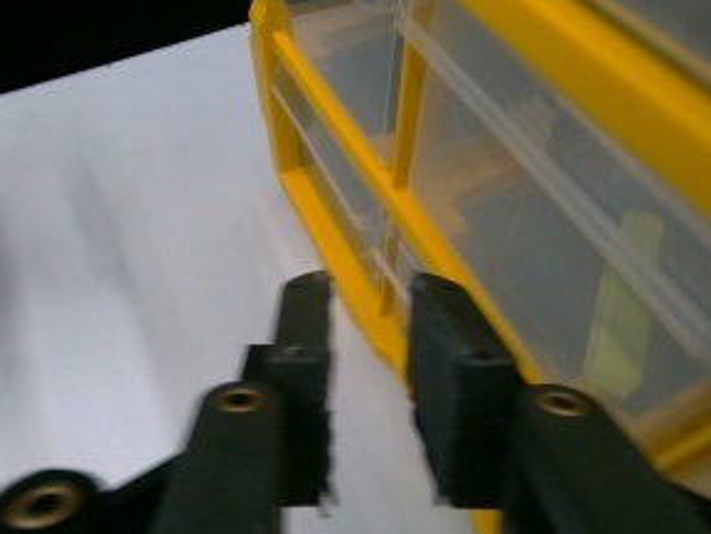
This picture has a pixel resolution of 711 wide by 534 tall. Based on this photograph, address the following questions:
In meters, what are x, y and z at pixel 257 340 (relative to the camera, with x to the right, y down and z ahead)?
(-0.057, 0.043, 0.305)

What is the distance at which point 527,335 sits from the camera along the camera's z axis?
16.8 cm

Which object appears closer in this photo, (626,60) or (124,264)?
(626,60)

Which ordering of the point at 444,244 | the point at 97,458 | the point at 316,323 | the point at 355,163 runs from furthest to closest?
the point at 97,458
the point at 355,163
the point at 444,244
the point at 316,323

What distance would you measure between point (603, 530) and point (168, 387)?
0.270 metres

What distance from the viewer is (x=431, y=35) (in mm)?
151

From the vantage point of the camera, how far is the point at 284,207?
14.35 inches

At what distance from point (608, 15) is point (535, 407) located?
7.3 centimetres

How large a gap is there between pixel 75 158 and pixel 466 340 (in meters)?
0.390

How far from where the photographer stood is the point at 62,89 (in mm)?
431

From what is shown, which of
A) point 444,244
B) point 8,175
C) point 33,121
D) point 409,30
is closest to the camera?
point 409,30

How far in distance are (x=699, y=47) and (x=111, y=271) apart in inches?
12.68

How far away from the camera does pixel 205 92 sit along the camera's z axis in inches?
16.95

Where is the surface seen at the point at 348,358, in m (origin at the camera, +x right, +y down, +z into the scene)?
(-0.005, 0.051, 0.300)

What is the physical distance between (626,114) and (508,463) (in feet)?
0.204

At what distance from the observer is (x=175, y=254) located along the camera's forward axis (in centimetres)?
33.9

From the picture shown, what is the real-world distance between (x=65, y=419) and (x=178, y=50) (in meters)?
0.333

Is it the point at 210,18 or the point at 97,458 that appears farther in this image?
the point at 210,18

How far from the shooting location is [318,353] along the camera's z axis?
3.11 inches

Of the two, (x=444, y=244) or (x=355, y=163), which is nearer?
(x=444, y=244)

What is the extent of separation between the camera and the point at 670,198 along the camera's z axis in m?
0.097

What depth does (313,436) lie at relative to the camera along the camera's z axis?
0.259ft

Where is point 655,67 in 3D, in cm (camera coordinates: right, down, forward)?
(5.0, -3.3, 9.3)
